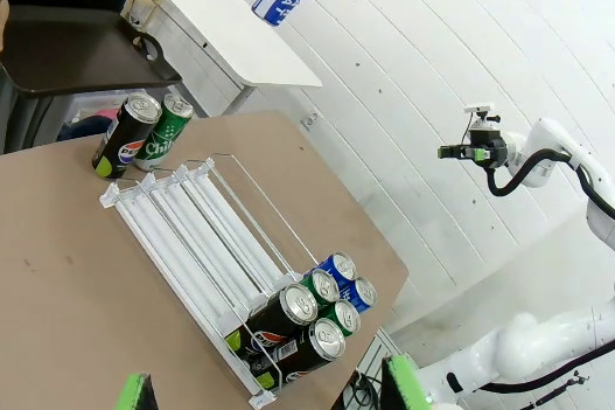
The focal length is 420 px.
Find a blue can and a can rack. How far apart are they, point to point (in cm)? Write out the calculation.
Blue can: at (360, 292), depth ≈ 63.4 cm
Can rack: at (212, 251), depth ≈ 67.0 cm
Offset in the image plane ≈ 23.7 cm
Depth offset = 67.0 - 63.4 = 3.6 cm
Total distance = √(offset in the image plane² + depth offset²) = √(23.7² + 3.6²) = 24.0 cm
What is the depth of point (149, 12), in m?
2.34
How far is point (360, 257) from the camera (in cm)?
99.6
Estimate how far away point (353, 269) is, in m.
0.65
